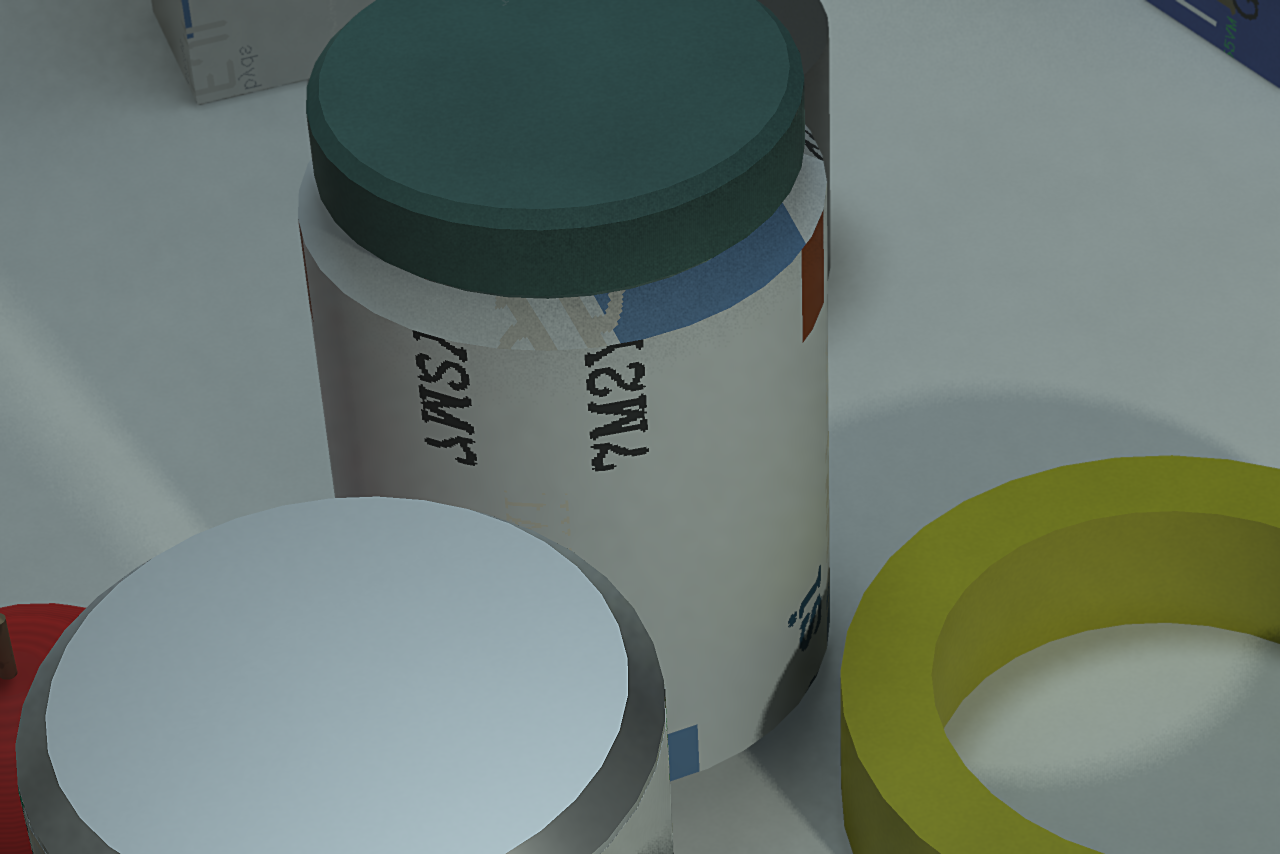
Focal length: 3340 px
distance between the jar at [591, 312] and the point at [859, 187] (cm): 19.1
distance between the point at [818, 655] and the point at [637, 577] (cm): 5.3
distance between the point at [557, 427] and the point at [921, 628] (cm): 7.7
